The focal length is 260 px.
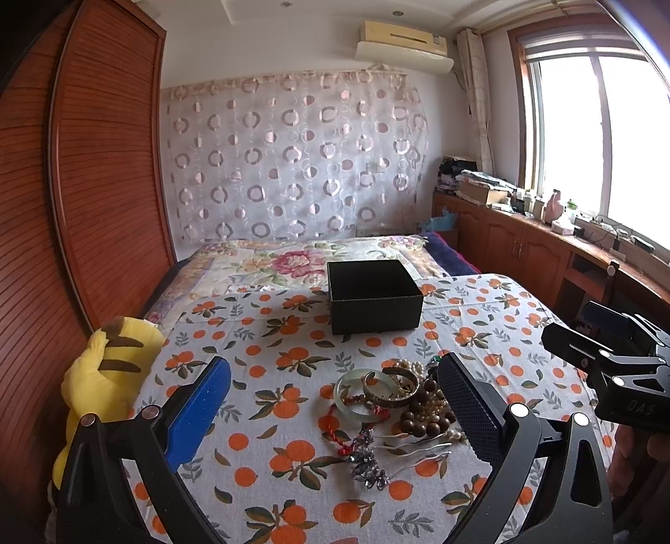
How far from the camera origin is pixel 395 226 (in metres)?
2.29

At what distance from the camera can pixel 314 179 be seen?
2.04 meters

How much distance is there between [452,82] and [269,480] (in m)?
2.89

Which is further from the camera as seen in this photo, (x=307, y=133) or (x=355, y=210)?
(x=355, y=210)

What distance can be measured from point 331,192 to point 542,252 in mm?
1685

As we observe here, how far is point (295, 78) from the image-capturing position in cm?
159.8

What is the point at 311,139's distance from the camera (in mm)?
1875

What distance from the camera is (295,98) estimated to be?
168.6cm

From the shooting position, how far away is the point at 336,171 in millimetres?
2034

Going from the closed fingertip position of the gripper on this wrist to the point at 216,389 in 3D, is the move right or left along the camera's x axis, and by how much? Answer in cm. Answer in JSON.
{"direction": "left", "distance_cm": 4.9}

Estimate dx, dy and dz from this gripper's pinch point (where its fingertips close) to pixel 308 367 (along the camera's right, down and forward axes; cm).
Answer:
(-3.2, 6.7, 17.3)

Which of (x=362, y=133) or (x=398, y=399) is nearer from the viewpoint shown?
(x=398, y=399)

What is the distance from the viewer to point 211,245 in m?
1.40

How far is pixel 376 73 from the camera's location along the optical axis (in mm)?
1645

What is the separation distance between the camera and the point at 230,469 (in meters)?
0.18

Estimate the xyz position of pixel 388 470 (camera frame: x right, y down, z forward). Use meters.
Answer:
(0.048, 0.165, 0.182)

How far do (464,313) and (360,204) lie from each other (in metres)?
1.96

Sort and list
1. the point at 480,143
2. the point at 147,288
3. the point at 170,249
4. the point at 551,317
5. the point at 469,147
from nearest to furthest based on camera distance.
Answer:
the point at 551,317 → the point at 147,288 → the point at 170,249 → the point at 480,143 → the point at 469,147

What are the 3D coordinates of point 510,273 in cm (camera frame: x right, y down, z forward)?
(114.9, -7.7, 140.0)

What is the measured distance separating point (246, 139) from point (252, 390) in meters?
2.10

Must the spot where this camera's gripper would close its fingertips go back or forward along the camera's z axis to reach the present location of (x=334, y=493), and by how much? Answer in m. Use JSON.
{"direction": "forward", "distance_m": 0.034}

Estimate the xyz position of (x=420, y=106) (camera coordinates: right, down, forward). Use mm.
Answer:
(773, -1607, 1820)

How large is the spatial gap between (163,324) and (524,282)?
1.83 metres

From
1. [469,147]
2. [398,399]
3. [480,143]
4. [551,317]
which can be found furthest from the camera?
[469,147]

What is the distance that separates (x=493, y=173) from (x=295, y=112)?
1769 millimetres

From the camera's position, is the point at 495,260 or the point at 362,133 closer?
the point at 495,260

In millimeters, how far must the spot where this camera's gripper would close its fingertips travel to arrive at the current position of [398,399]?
142
